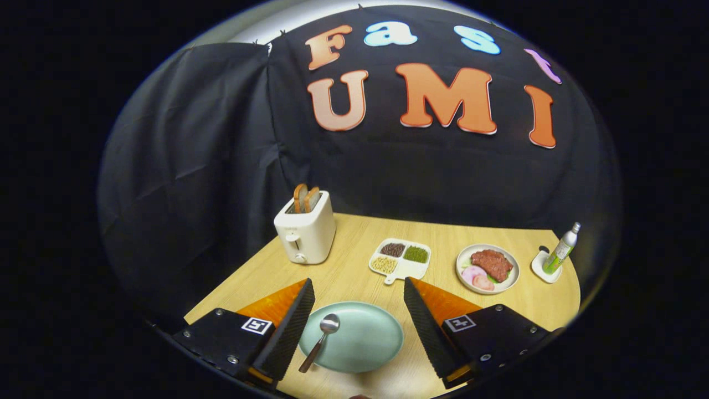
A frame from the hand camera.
pixel of the white toaster:
(305, 230)
the point at (347, 291) distance to camera:
423 millimeters
pale green plate position in the image:
(365, 341)
